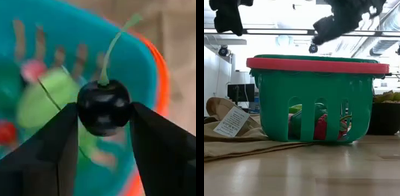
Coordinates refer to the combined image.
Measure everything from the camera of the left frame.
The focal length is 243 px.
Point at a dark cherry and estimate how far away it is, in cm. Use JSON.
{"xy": [103, 106], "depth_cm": 9.8}
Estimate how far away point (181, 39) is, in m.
0.31
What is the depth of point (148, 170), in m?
0.08
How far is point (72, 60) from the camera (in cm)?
30.4
